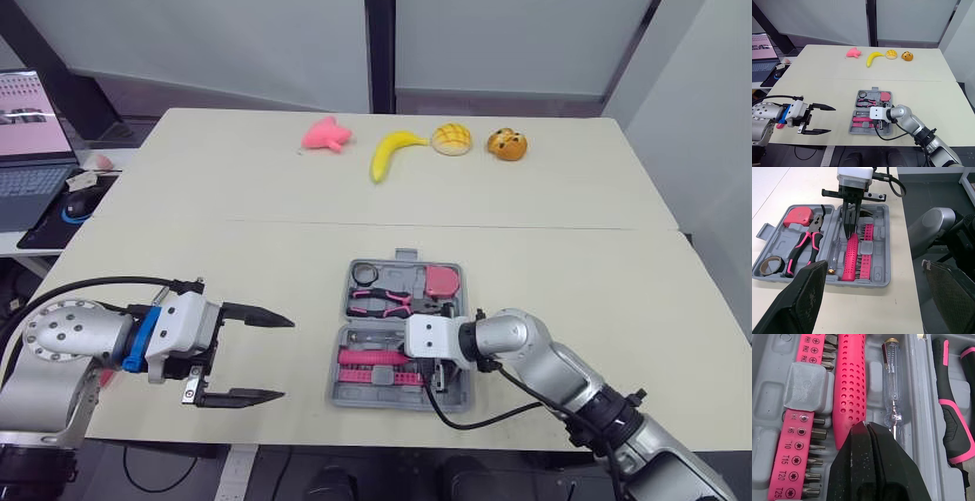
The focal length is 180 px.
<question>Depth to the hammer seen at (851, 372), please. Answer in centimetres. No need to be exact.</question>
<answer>11</answer>
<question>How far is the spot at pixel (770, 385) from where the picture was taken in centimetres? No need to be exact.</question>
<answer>11</answer>
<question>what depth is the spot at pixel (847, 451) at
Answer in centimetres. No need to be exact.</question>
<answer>7</answer>
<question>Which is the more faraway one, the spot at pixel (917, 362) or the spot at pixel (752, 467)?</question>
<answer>spot at pixel (917, 362)</answer>
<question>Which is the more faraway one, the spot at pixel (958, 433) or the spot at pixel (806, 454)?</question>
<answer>spot at pixel (958, 433)</answer>
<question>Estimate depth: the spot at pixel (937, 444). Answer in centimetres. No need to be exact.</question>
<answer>12</answer>
